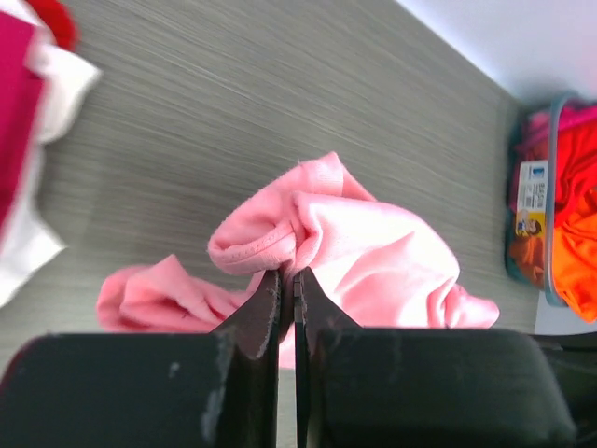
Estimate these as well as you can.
Of the surface at column 128, row 203 and the surface at column 549, row 84, the one nearer the lens is the surface at column 128, row 203.
The photo places the surface at column 113, row 231 at a depth of 31 cm.
A string stretched from the surface at column 128, row 203 to the surface at column 113, row 231 would measure 3 cm.
The surface at column 150, row 119 sits 32 cm from the camera.
Given the surface at column 454, row 227 and the surface at column 387, row 137, the farther one from the lens is the surface at column 454, row 227.
